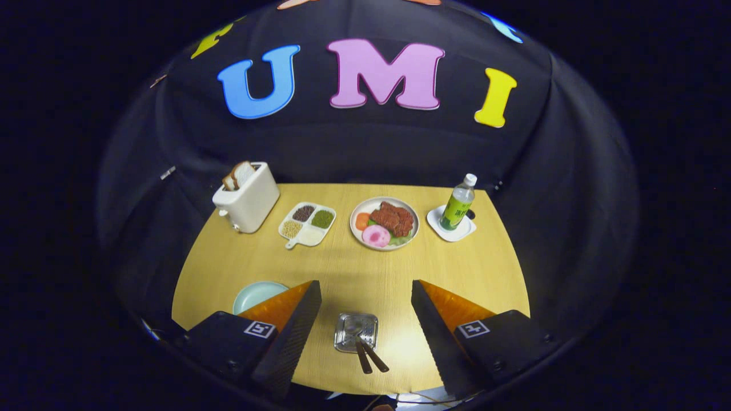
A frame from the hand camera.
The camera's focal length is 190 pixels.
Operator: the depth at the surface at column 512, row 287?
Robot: 14.0 inches
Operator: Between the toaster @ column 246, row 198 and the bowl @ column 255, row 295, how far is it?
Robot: 12.6 inches
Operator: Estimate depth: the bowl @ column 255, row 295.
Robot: 14.6 inches
